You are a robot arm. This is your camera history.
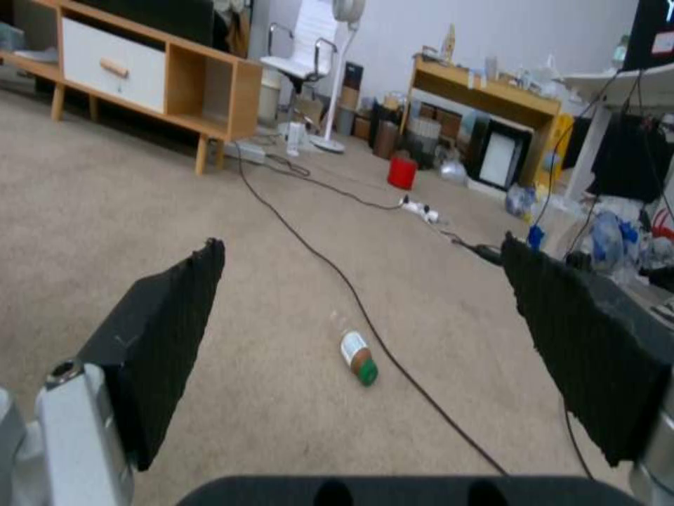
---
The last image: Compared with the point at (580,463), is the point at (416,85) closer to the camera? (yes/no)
No

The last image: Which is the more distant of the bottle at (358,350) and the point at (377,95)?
The point at (377,95)

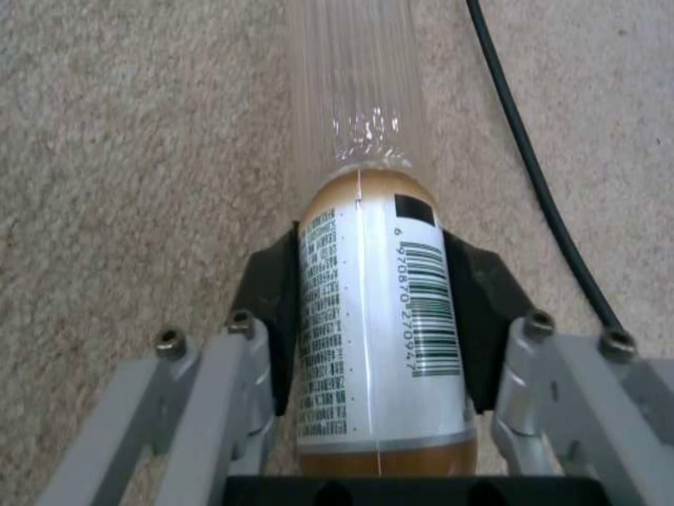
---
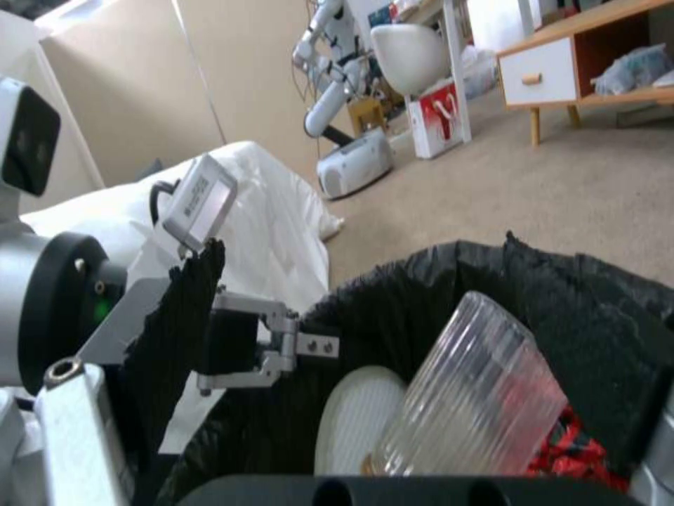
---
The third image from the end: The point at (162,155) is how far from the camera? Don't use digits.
One hundred forty-nine centimetres

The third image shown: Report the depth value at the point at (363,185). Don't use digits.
Two hundred thirty-one centimetres

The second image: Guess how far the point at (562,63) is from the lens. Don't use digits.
Nineteen centimetres

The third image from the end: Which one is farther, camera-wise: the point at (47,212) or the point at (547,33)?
The point at (547,33)

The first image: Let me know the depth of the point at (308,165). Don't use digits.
Two hundred ten centimetres

